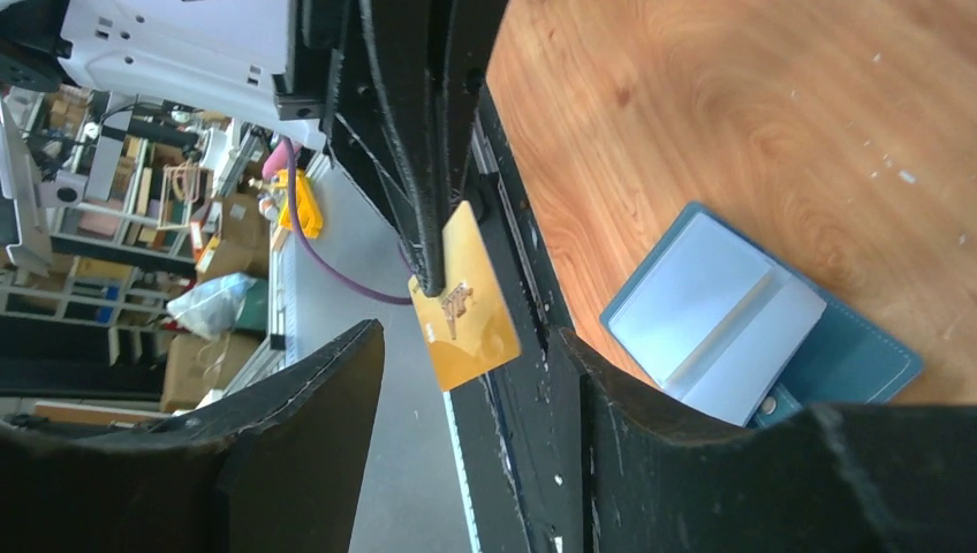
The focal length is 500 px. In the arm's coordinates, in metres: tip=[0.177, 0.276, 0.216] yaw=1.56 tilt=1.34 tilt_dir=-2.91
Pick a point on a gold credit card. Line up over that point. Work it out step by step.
Gold credit card: at (466, 319)
Where the gripper would land: (514, 344)
Error right in the image ~ -0.022 m
Error up in the image ~ 0.013 m
Image right, in the arm's axes = (cos(yaw), sin(yaw)) = (cos(1.56), sin(1.56)) = (0.011, 1.000)
Image up, in the arm's axes = (-sin(yaw), cos(yaw)) = (-1.000, 0.011)
Move = error right * image right + error up * image up = -0.022 * (0.011, 1.000) + 0.013 * (-1.000, 0.011) = (-0.013, -0.022) m
Goal = tip + move = (0.177, 0.276) + (-0.013, -0.022) = (0.164, 0.254) m
Length of the move = sqrt((-0.013)**2 + (-0.022)**2) = 0.026 m
Lined up to begin with (within 0.02 m)? 0.026 >= 0.02, so no
